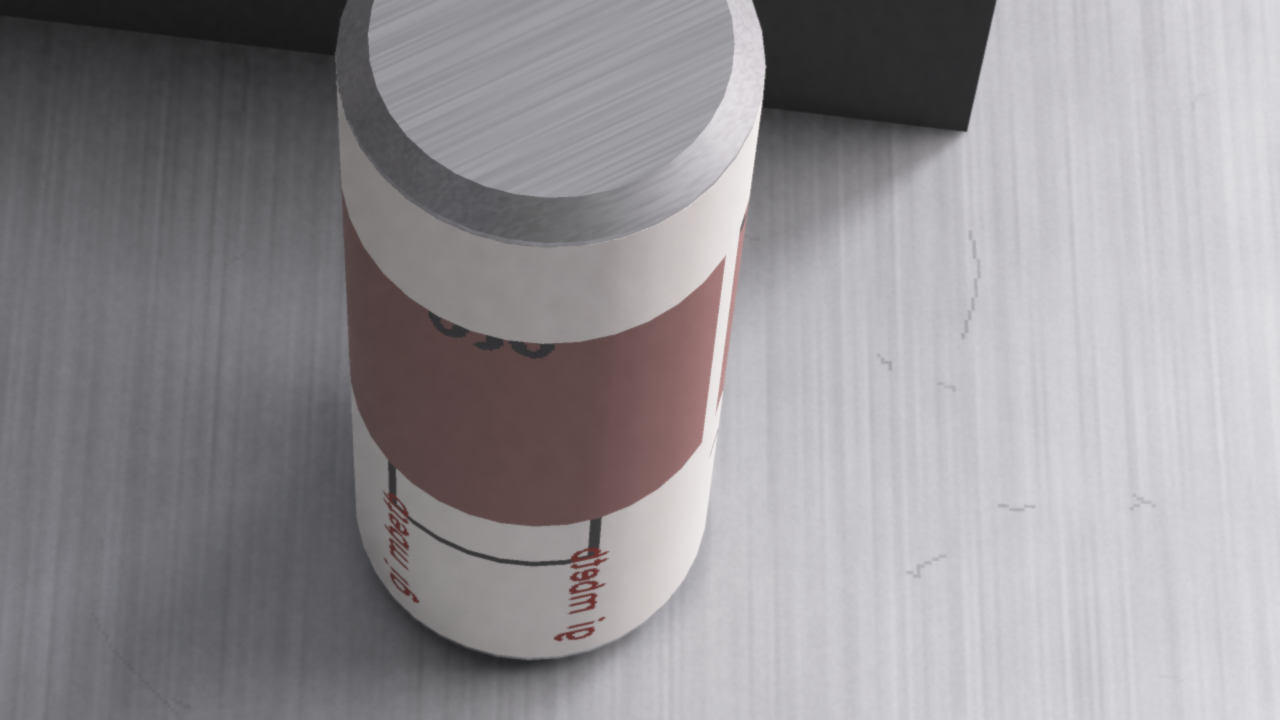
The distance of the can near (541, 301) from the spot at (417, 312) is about 2.1 cm.
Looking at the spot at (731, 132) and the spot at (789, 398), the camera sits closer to the spot at (731, 132).
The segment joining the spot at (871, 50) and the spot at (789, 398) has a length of 5.6 cm.
